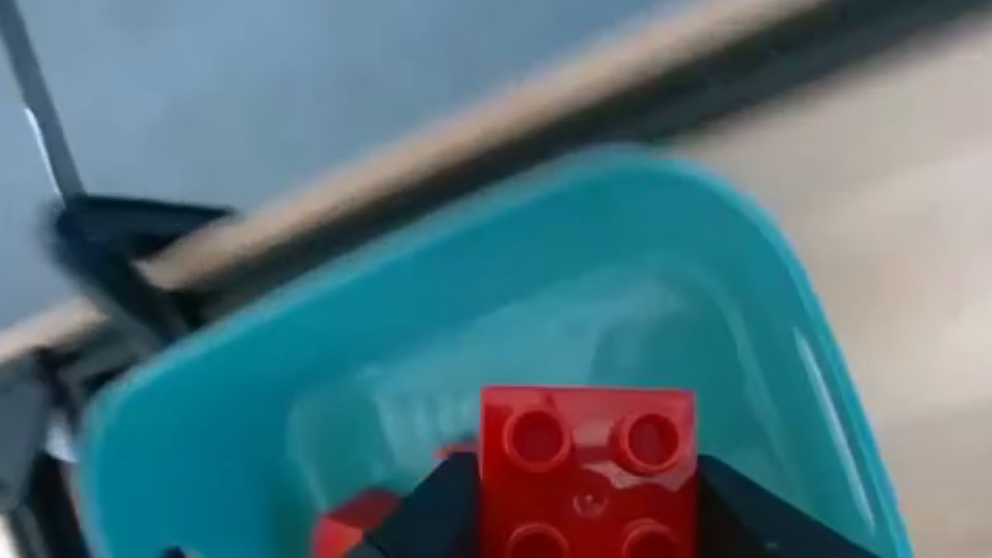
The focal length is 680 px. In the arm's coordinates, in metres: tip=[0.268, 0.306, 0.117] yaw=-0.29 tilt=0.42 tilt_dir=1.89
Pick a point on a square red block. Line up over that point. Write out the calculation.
Square red block: at (589, 510)
Going straight down, the gripper lands at: (581, 492)
Error right in the picture ≈ 0.005 m
Error up in the picture ≈ 0.000 m
Picture right, in the arm's axes = (cos(yaw), sin(yaw)) = (cos(-0.29), sin(-0.29)) = (0.958, -0.286)
Picture up, in the arm's axes = (-sin(yaw), cos(yaw)) = (0.286, 0.958)
Move = error right × picture right + error up × picture up = 0.005 × (0.958, -0.286) + 0.000 × (0.286, 0.958) = (0.005, -0.001) m
Target = tip + move = (0.268, 0.306) + (0.005, -0.001) = (0.273, 0.305) m
Distance to move = √(0.005² + (-0.001)²) = 0.005 m
Lined up to begin with (within 0.02 m)? 0.005 < 0.02, so yes
